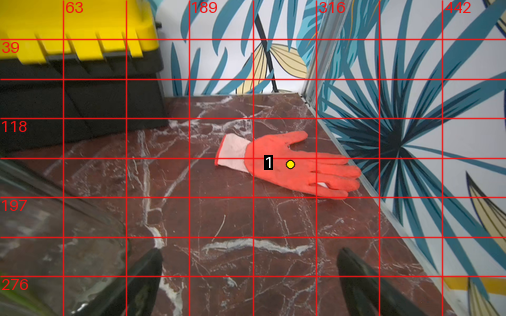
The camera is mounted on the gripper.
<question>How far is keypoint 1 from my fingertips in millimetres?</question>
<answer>About 209 millimetres straight-line.</answer>
